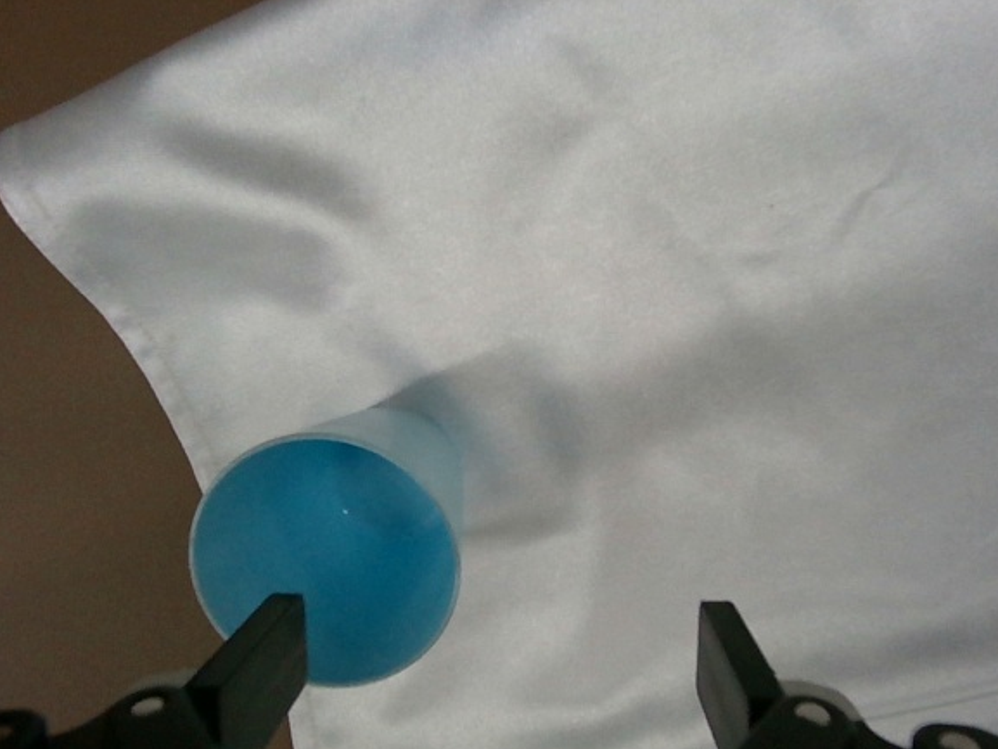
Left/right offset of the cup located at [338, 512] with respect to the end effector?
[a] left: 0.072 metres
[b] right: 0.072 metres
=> a
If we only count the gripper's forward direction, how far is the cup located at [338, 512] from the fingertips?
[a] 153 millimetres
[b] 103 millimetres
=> b
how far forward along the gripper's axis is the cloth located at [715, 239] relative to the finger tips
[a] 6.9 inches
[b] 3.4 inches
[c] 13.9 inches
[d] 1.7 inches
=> b
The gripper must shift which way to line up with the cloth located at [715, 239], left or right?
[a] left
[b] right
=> b
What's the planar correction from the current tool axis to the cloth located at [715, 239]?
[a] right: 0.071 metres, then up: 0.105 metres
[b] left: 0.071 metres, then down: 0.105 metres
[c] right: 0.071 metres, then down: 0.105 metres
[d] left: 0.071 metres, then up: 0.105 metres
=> a
